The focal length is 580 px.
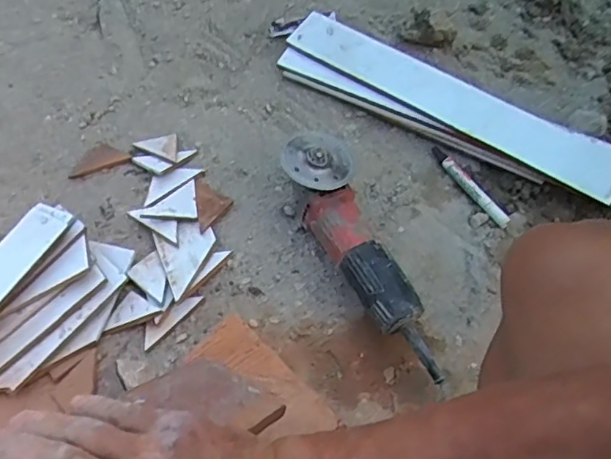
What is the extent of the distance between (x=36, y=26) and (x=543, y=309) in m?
0.96

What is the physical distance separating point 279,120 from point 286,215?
16.1 cm

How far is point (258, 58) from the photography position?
2.996 feet

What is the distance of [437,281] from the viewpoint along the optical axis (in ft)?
2.44

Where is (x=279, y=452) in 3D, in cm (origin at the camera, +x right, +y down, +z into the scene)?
(-1.3, 10.8, 28.1)

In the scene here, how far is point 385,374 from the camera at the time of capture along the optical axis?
697 millimetres

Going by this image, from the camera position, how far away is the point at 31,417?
284 millimetres

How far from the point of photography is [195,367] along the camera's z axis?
1.259ft

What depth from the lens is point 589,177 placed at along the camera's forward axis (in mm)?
747

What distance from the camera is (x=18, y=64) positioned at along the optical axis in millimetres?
934

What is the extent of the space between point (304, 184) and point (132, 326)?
0.907ft

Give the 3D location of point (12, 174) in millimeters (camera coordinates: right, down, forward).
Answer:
(-427, -80, 850)

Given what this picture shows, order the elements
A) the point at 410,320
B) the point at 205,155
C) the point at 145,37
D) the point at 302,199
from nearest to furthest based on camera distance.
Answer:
the point at 410,320 → the point at 302,199 → the point at 205,155 → the point at 145,37

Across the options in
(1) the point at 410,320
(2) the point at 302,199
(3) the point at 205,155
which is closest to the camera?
(1) the point at 410,320

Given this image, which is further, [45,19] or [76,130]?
[45,19]

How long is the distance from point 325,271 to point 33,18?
0.69m

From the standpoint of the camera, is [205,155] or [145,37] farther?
[145,37]

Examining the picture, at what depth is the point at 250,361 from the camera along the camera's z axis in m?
0.66

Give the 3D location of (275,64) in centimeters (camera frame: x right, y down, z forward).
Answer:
(-4.5, -25.3, 89.4)

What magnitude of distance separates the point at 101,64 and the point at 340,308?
0.56 m

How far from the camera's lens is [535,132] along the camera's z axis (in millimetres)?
785

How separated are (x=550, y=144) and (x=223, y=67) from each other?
498 millimetres

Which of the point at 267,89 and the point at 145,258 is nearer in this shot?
the point at 145,258
